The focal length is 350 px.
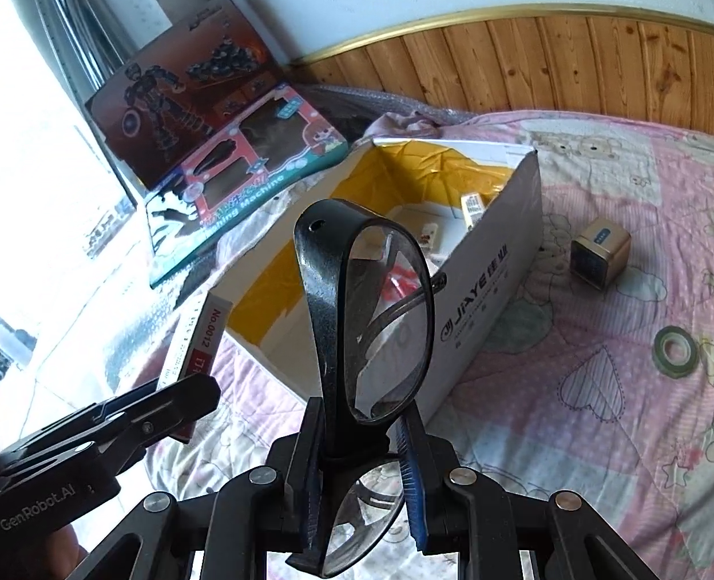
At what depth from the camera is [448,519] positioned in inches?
2.60

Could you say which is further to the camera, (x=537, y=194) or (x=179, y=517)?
(x=537, y=194)

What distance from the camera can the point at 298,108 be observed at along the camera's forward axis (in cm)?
68.5

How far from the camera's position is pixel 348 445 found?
0.304ft

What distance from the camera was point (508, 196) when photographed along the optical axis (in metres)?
0.27

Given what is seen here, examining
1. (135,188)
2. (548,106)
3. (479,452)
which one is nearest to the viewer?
(479,452)

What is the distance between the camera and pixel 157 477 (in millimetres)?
360

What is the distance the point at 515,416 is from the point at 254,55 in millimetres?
889

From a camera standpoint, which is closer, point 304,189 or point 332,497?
point 332,497

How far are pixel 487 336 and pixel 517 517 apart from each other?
10.70 inches

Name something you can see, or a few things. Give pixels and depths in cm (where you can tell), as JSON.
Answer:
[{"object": "small gold cube", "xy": [601, 253], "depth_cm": 27.1}, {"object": "pink patterned quilt", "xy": [649, 453]}, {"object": "green tape roll", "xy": [675, 352]}, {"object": "cardboard box", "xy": [495, 287], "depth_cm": 29.3}]

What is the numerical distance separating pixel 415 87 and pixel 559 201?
1.436 feet

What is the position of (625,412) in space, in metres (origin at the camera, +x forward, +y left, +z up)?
(0.211, -0.217, -0.094)

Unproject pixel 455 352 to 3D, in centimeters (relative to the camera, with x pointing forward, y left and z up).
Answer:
(27.4, -7.9, -4.9)

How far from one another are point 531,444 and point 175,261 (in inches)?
25.79

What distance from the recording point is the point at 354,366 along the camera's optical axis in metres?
0.09

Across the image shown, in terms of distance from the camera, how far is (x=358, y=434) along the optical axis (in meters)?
0.09

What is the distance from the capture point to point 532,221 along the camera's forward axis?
0.32 metres
